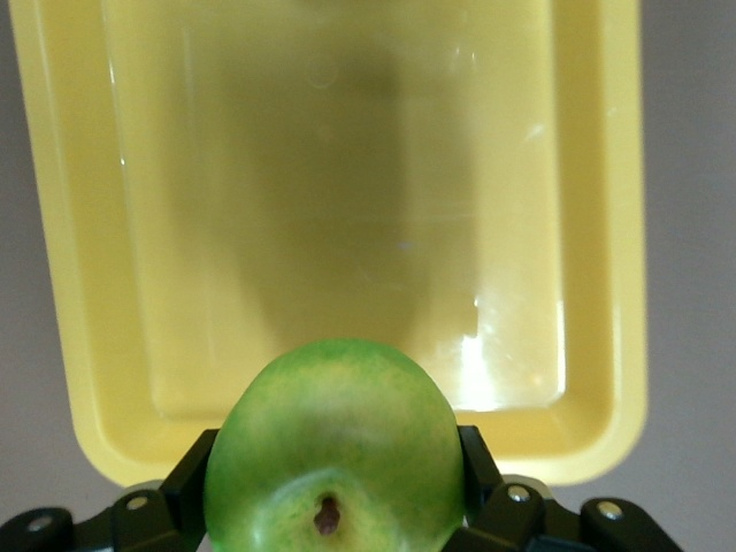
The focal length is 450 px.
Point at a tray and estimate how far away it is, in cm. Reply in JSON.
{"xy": [271, 177], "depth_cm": 22.1}
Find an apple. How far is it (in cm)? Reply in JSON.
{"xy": [336, 454], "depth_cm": 11.3}
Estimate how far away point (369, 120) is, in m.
0.214
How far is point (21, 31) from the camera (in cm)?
19.4
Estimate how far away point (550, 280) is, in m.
0.212
